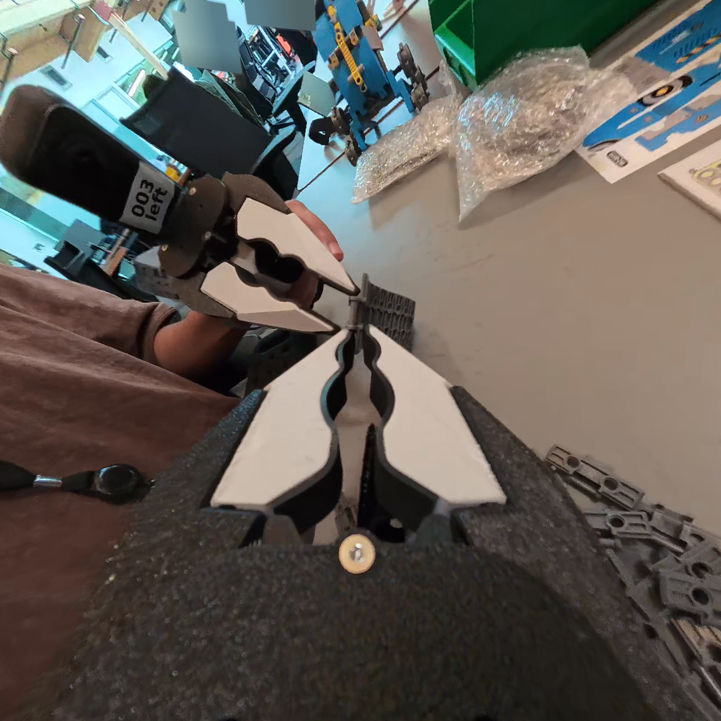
the spot at pixel (111, 391) to the thin grey link near (354, 314) straight line ... 28.5 cm
the spot at pixel (27, 257) to the spot at pixel (451, 459) straight line ... 686.9 cm
the spot at pixel (18, 2) to the spot at pixel (643, 307) straight line ... 749.7 cm
the spot at pixel (390, 274) to the spot at pixel (68, 52) straight line ... 751.4 cm
